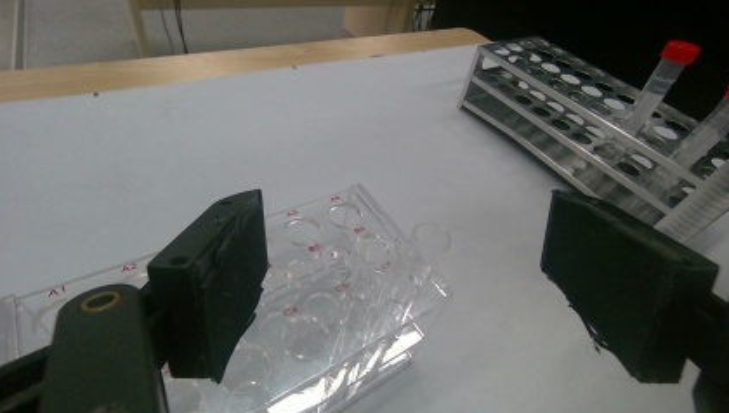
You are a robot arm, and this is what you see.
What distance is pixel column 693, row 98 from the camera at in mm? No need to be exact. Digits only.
766
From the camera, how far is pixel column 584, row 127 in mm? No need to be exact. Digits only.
351
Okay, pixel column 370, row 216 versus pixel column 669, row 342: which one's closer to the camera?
pixel column 669, row 342
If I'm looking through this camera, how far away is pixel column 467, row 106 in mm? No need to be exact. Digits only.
418
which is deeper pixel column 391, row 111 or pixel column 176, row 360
pixel column 391, row 111
